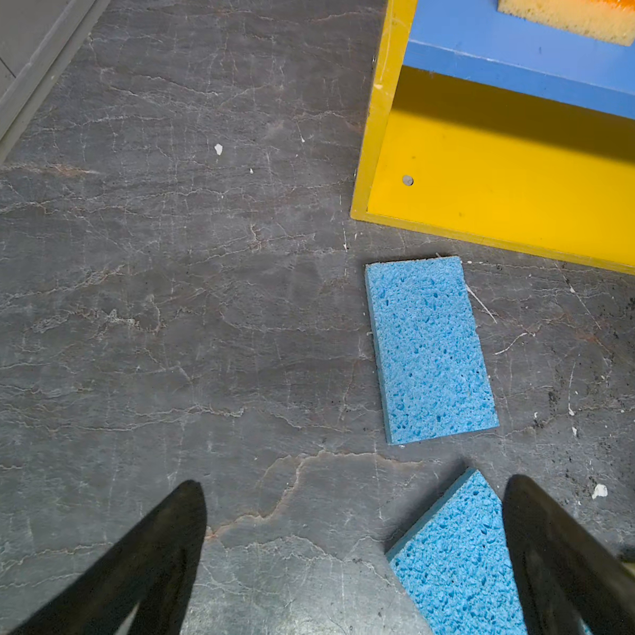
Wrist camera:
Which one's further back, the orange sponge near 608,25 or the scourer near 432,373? That would be the scourer.
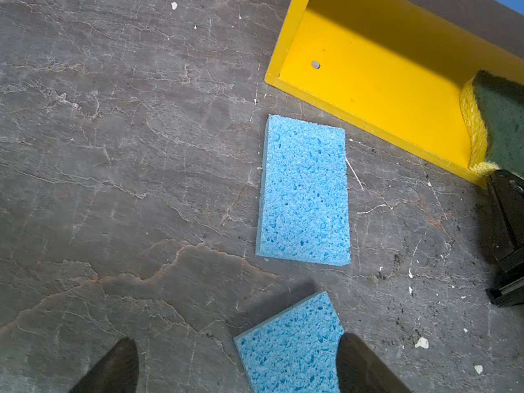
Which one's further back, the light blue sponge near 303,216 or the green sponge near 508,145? That would be the green sponge.
